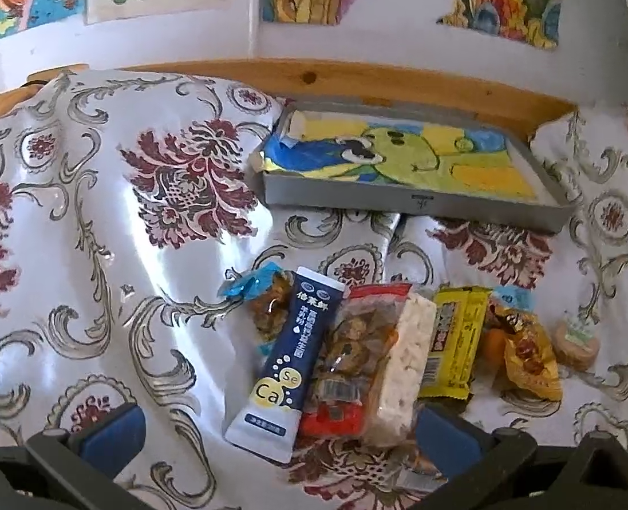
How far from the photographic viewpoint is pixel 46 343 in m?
0.265

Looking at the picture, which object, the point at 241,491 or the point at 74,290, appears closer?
the point at 241,491

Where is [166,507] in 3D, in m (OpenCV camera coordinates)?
(-0.078, 0.135, 0.189)

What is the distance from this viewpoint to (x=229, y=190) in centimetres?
43.5

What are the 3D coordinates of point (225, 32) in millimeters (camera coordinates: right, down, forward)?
(-138, -374, 627)

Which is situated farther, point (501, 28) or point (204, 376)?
point (501, 28)

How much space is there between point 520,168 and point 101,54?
0.711 meters

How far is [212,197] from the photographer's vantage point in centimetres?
42.3

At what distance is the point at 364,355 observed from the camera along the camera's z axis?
0.293 m

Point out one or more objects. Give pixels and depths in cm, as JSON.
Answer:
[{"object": "navy stick pack", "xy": [275, 364], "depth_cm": 29.0}, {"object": "wooden rail", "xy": [393, 83], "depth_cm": 60.8}, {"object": "yellow bar", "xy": [455, 342], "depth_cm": 31.8}, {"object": "red-ended nut bar", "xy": [344, 364], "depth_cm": 29.1}, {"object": "white rice bar", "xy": [404, 370], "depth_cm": 27.7}, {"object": "cloth", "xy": [49, 249], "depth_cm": 32.9}]

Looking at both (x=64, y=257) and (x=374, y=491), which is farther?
(x=64, y=257)

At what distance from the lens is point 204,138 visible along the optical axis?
46.1 centimetres

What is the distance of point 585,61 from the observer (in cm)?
61.9

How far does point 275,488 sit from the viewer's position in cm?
20.8

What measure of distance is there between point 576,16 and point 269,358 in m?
0.793

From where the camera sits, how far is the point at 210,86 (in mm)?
513

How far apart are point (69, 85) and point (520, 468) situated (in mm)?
566

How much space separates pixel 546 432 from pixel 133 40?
0.785m
